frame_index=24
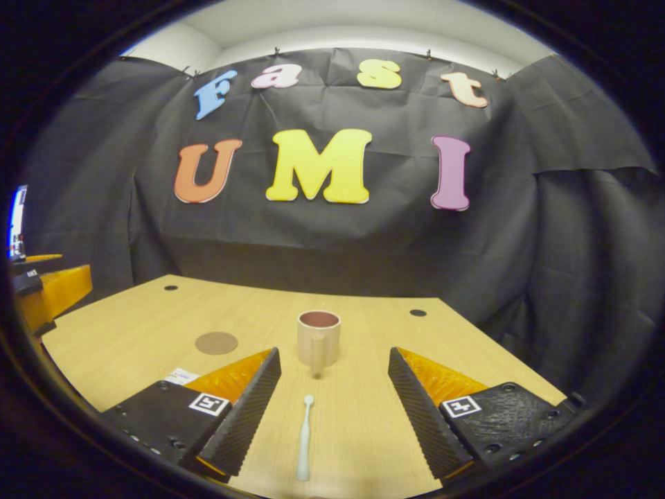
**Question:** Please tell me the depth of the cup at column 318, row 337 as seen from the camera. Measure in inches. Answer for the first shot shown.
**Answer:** approx. 12.1 inches

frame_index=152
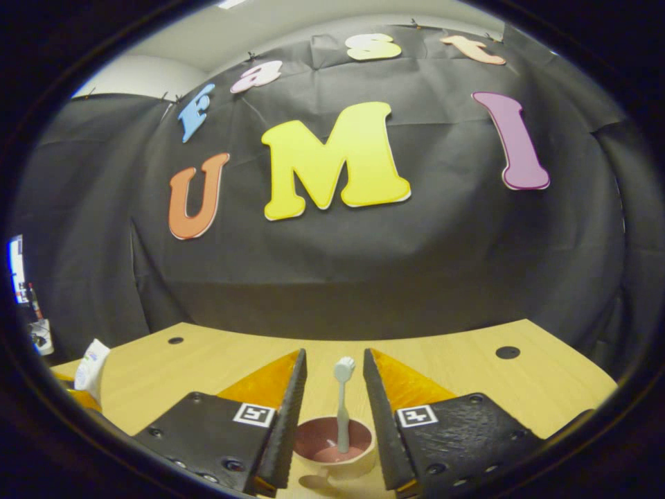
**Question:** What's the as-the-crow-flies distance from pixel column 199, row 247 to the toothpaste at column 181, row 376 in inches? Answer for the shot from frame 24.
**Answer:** approx. 24.2 inches

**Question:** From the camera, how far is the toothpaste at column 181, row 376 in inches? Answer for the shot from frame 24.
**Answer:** approx. 9.9 inches

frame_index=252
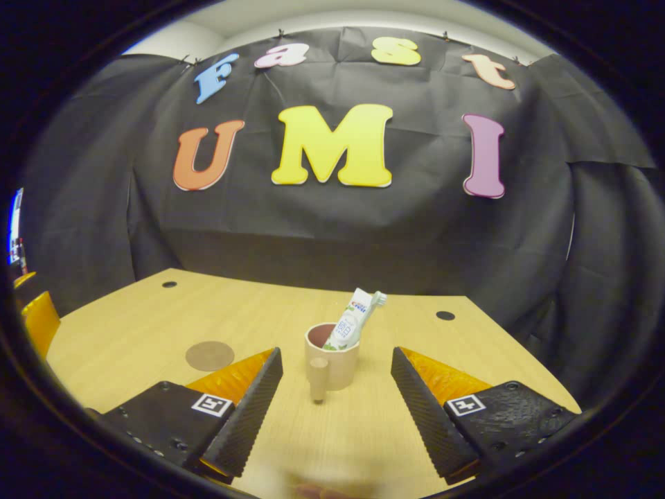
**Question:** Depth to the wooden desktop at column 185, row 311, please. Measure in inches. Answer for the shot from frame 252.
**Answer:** approx. 18.1 inches

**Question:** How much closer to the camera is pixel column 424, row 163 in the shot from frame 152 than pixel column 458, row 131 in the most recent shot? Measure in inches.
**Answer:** 3.2 inches

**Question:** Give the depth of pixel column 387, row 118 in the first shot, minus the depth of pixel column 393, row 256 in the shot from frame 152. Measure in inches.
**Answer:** 9.4 inches

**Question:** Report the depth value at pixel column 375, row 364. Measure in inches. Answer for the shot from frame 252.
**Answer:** approx. 13.4 inches

